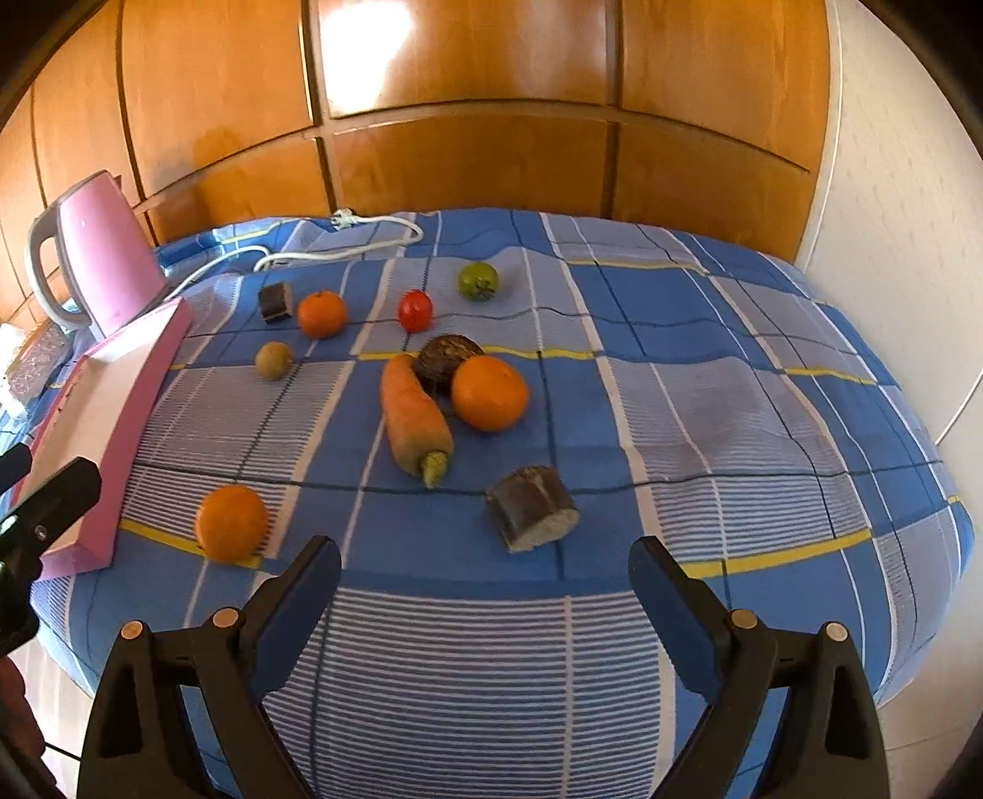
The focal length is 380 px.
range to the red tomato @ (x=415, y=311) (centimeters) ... 25
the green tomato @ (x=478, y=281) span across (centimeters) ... 3
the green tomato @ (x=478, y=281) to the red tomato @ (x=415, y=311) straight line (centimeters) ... 6
